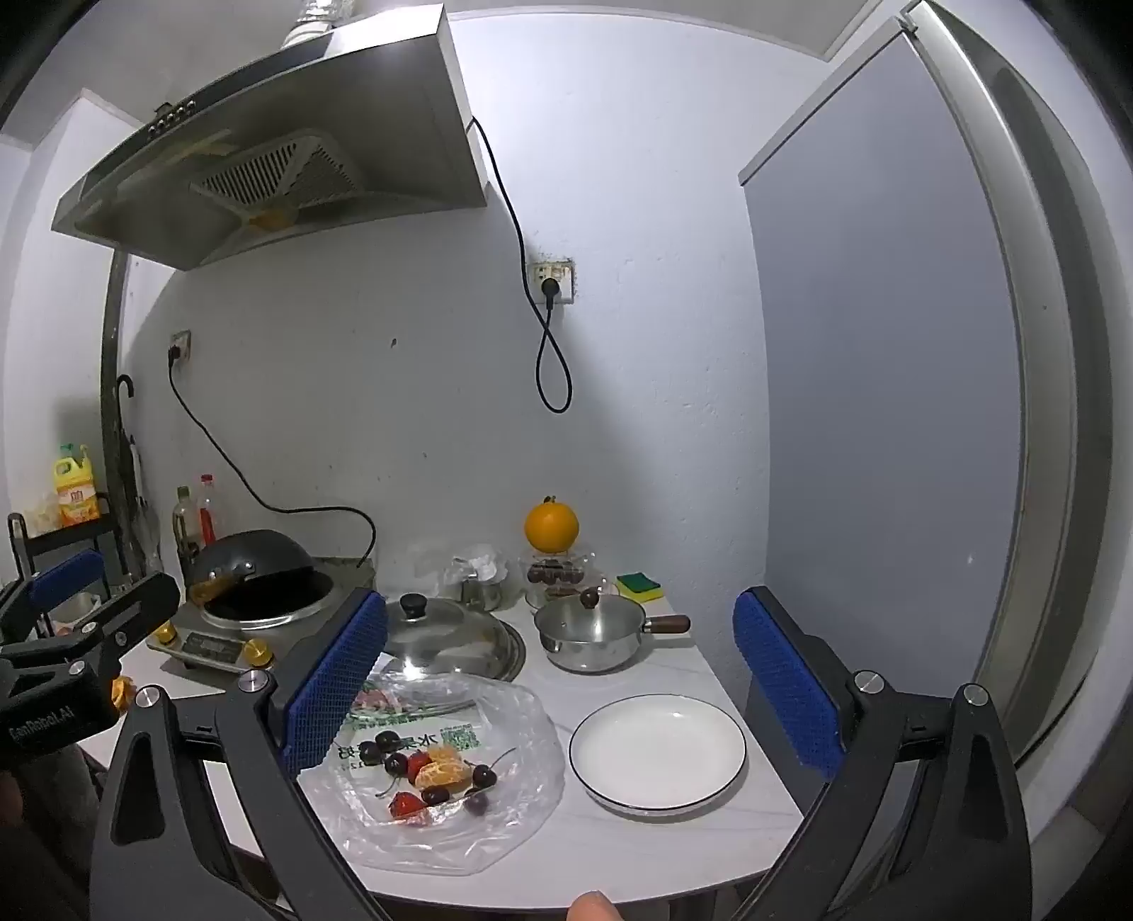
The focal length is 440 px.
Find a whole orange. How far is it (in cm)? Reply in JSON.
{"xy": [552, 523], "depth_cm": 73.4}
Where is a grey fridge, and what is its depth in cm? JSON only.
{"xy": [883, 487], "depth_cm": 40.8}
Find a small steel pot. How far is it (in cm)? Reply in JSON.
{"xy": [576, 647], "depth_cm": 56.6}
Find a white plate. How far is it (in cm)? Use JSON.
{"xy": [651, 753], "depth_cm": 39.2}
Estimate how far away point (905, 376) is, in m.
0.359
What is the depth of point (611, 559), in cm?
90.5
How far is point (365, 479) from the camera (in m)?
0.874
